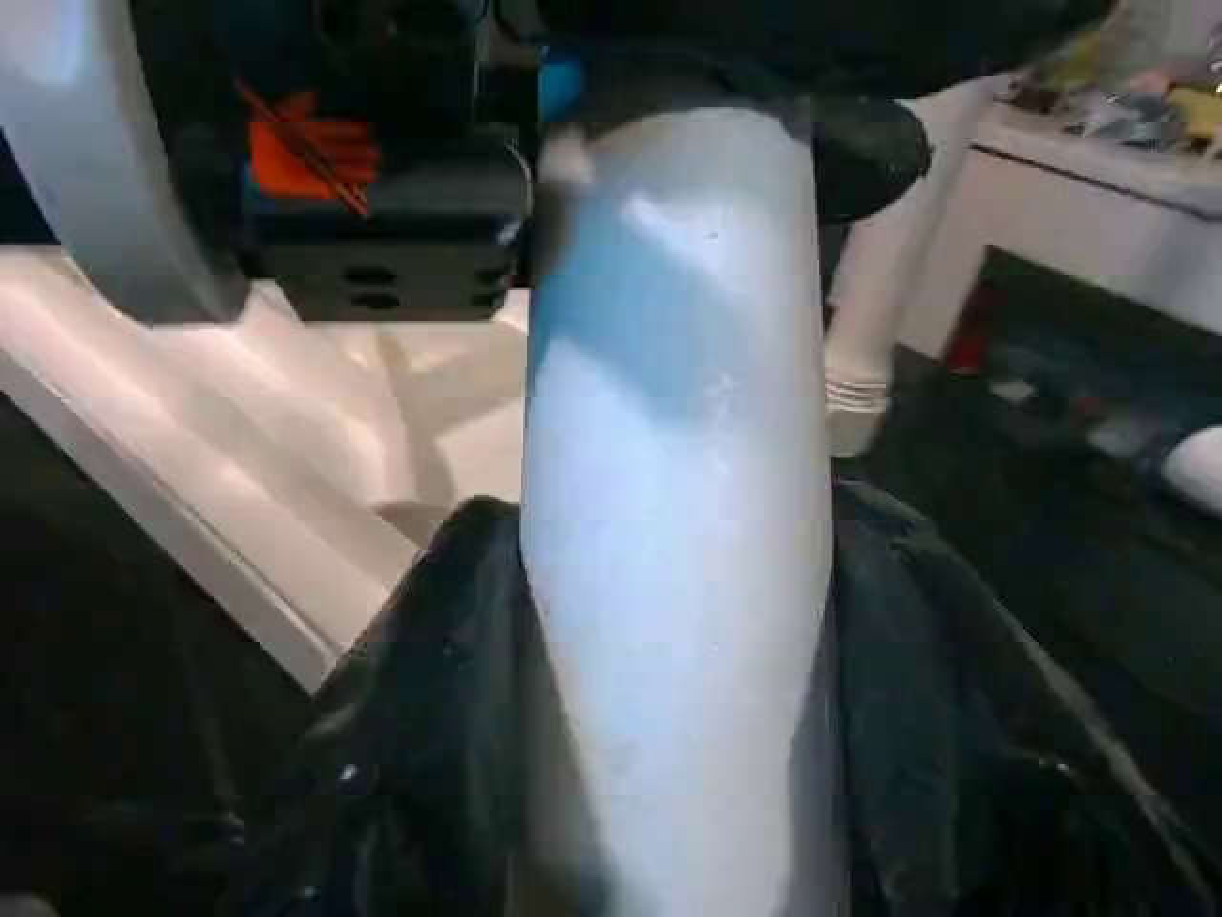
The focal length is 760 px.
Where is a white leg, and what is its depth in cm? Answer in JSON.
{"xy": [676, 497], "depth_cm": 8.1}
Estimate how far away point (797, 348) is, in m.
0.09
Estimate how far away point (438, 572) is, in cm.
7.9
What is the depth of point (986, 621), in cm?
7.1
